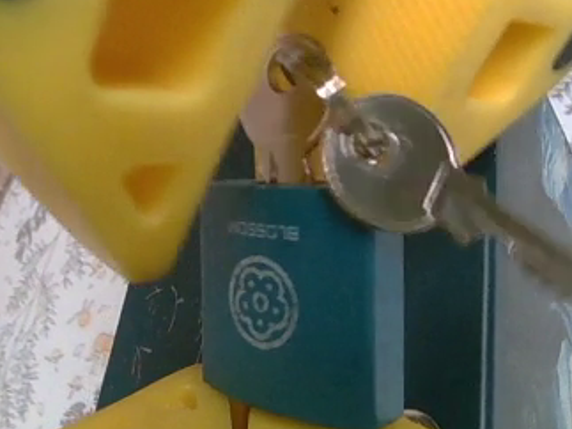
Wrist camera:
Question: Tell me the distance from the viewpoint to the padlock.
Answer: 7.3 centimeters

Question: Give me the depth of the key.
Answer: 6.7 centimeters

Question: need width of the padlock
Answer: 2.4 centimeters

